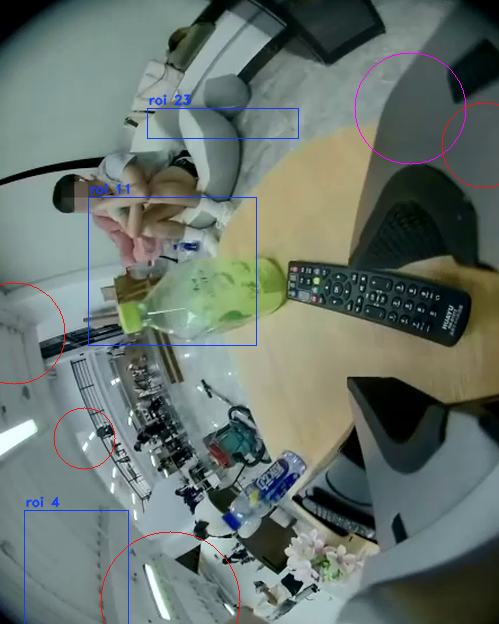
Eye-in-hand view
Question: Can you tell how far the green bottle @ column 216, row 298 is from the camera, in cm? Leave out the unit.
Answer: 17.1

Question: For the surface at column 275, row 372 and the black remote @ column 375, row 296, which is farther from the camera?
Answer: surface at column 275, row 372

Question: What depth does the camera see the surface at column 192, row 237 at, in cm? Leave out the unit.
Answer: 107.7

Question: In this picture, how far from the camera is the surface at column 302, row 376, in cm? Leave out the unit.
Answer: 24.9

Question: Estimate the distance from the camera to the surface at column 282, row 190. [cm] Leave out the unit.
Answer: 21.1

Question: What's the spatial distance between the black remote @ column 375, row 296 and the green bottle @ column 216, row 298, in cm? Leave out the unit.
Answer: 15.4

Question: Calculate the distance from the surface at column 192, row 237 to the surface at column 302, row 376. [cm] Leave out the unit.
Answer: 112.0

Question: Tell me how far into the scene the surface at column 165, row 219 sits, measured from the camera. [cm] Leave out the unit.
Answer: 94.6

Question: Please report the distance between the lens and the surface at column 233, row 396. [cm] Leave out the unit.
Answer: 149.8

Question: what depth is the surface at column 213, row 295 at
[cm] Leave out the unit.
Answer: 16.9

